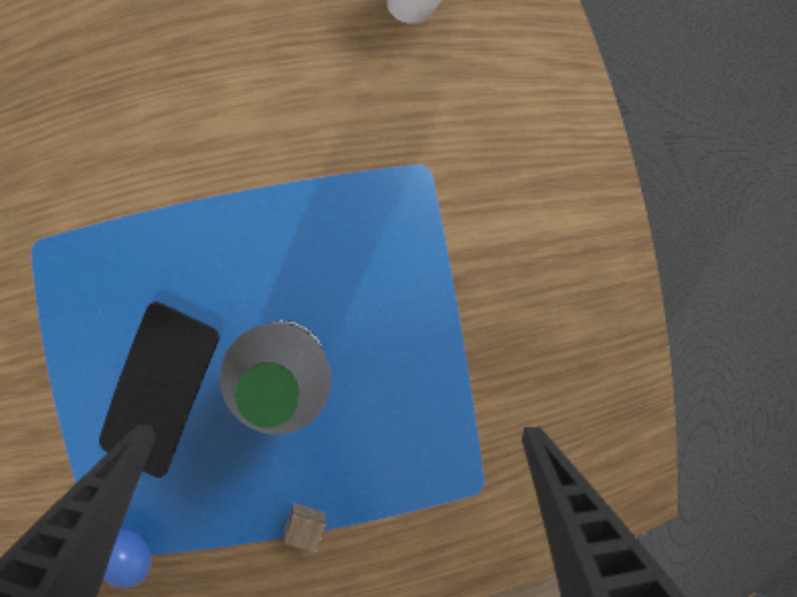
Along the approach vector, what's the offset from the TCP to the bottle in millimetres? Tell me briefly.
93 millimetres in the pointing direction.
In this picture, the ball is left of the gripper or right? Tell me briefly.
Left, as far as I can tell.
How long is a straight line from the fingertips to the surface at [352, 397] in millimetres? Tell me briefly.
Estimated at 308 millimetres.
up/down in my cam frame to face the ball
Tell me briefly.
I'd say down.
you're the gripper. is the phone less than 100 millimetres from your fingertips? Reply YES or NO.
NO
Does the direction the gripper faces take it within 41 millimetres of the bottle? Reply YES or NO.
NO
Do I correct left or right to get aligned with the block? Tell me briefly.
I'm going with left.
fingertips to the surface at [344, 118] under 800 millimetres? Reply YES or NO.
YES
